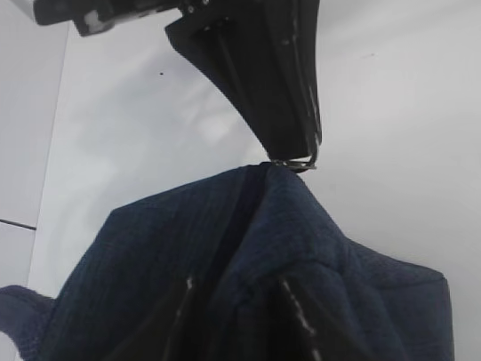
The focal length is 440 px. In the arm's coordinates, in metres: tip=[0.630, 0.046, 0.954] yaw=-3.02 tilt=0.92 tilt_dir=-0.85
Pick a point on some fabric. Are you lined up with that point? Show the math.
Fabric: at (162, 333)
Spot straight below the gripper: (403, 334)
Gap right in the picture ~ 0.007 m, ignoring height (the point only appears left of the landing spot because of the viewpoint)
Gap up in the picture ~ -0.007 m
Picture right, in the arm's axes = (cos(yaw), sin(yaw)) = (cos(-3.02), sin(-3.02)) = (-0.993, -0.121)
Picture up, in the arm's axes = (-sin(yaw), cos(yaw)) = (0.121, -0.993)
Move = gap right * picture right + gap up * picture up = 0.007 * (-0.993, -0.121) + (-0.007) * (0.121, -0.993) = (-0.008, 0.006) m
New position = tip + move = (0.630, 0.046) + (-0.008, 0.006) = (0.622, 0.052) m
Distance to move = sqrt((-0.008)**2 + 0.006**2) = 0.010 m
Lined up (within 0.02 m)? 0.010 < 0.02, so yes
